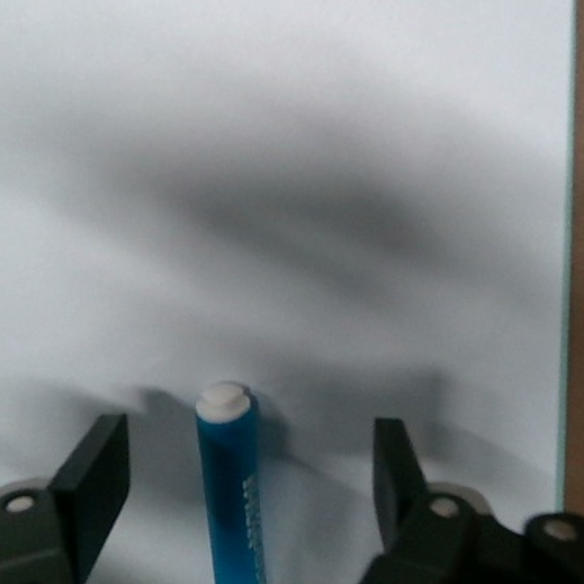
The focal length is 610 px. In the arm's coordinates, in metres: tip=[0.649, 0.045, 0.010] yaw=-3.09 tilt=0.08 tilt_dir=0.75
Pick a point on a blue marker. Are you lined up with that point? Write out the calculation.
Blue marker: pixel (232, 490)
Spot straight below the gripper: (256, 441)
Gap right in the image: about -0.007 m
Gap up in the image: about -0.014 m
Image right, in the arm's axes = (cos(yaw), sin(yaw)) = (cos(-3.09), sin(-3.09)) = (-0.999, -0.052)
Image up, in the arm's axes = (-sin(yaw), cos(yaw)) = (0.052, -0.999)
Move = gap right * image right + gap up * image up = -0.007 * (-0.999, -0.052) + (-0.014) * (0.052, -0.999) = (0.006, 0.014) m
Target = tip + move = (0.649, 0.045) + (0.006, 0.014) = (0.655, 0.059) m
Length of the move = sqrt(0.006^2 + 0.014^2) = 0.015 m
Lined up (within 0.02 m)? 0.015 < 0.02, so yes
